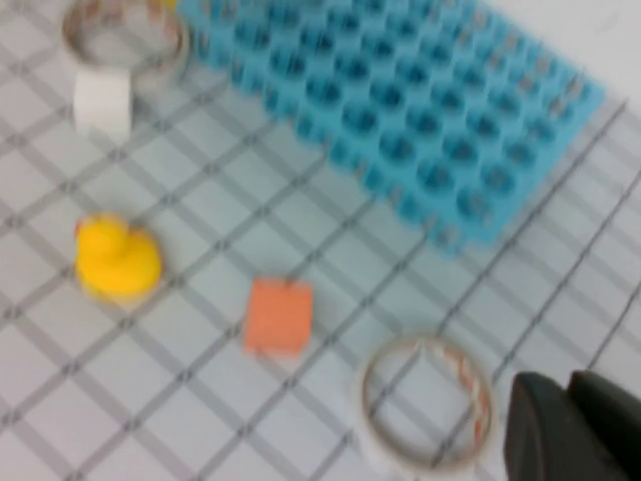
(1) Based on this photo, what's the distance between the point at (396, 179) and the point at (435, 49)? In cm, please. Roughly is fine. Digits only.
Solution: 15
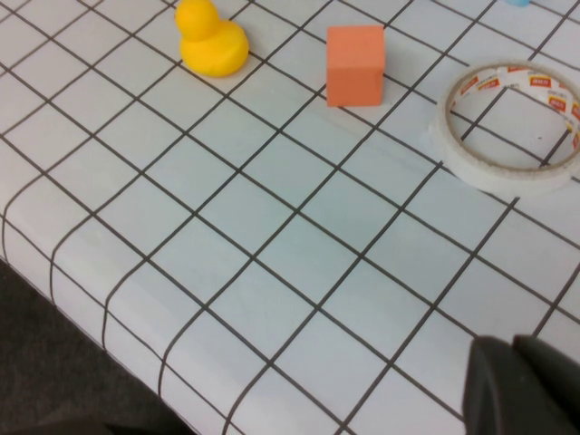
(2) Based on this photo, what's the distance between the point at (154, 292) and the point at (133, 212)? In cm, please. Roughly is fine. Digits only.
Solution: 6
